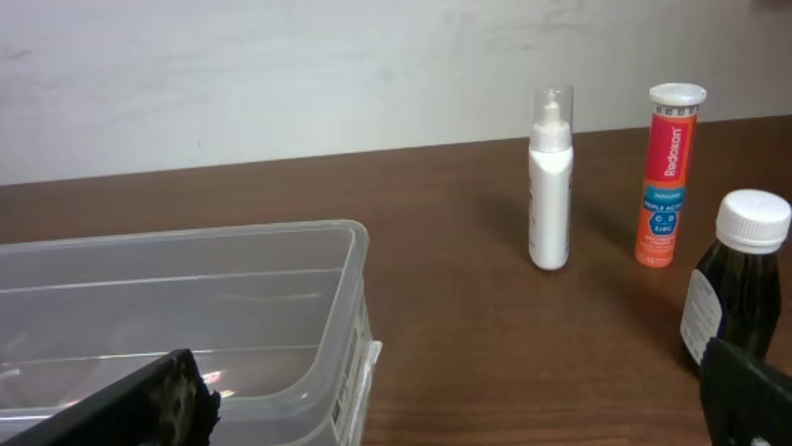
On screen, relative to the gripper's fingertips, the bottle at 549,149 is higher.
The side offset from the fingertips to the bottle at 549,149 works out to 8.1 centimetres right.
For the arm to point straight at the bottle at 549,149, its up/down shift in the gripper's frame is 3.8 centimetres down.
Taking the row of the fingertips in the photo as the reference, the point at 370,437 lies below it.
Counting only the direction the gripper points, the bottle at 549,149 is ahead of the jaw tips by 25.2 centimetres.
